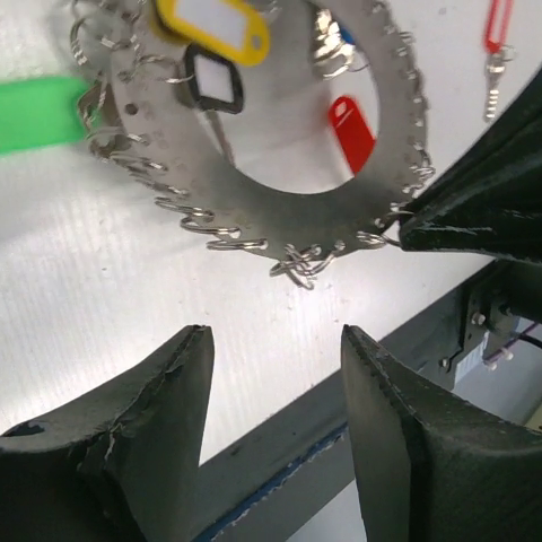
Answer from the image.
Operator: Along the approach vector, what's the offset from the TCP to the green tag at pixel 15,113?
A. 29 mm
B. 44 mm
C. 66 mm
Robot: C
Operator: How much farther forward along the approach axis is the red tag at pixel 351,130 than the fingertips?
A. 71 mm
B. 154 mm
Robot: B
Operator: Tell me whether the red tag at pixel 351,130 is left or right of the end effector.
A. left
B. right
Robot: B
